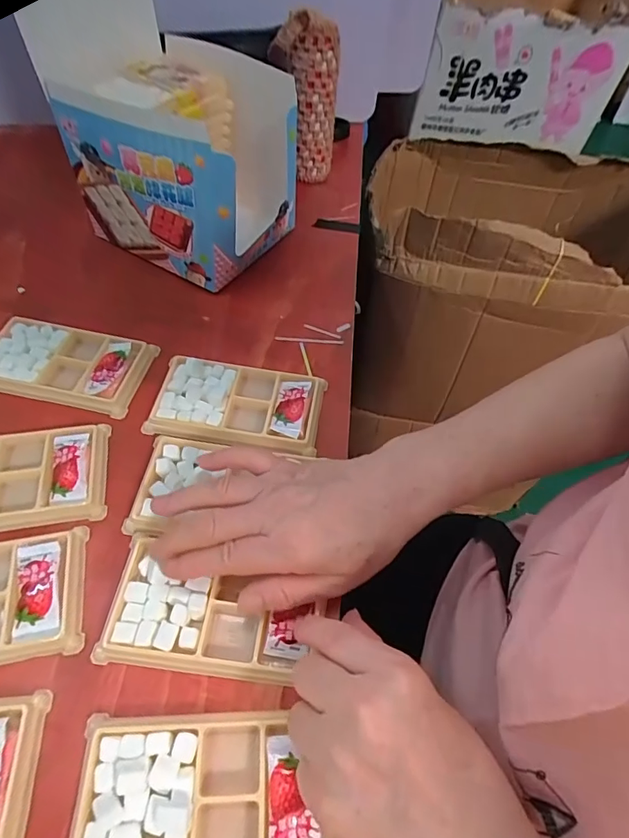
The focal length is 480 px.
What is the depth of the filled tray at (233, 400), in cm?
39.9
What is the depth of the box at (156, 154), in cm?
47.5
